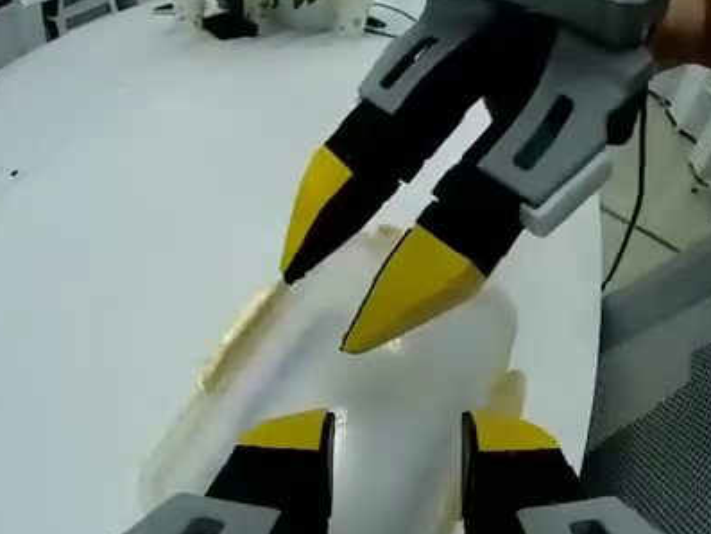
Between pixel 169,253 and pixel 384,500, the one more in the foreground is pixel 384,500.
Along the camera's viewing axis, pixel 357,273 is 27 cm out.
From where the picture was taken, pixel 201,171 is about 32 cm away.
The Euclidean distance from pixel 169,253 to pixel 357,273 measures 14 cm.
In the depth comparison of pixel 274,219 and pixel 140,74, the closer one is pixel 274,219.
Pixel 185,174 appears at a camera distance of 31 cm.
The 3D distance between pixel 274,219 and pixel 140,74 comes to 39 cm.
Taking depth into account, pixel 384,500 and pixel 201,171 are 30 cm apart.
